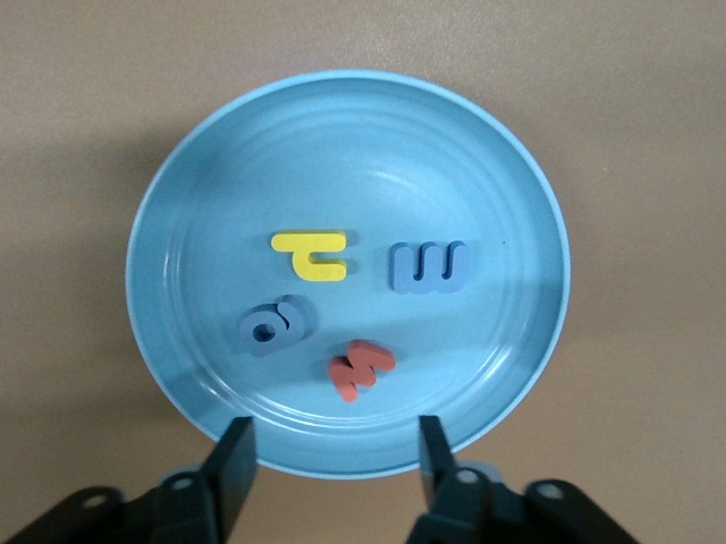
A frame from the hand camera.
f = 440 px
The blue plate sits 18.9 cm from the camera.
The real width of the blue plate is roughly 19.2 cm.
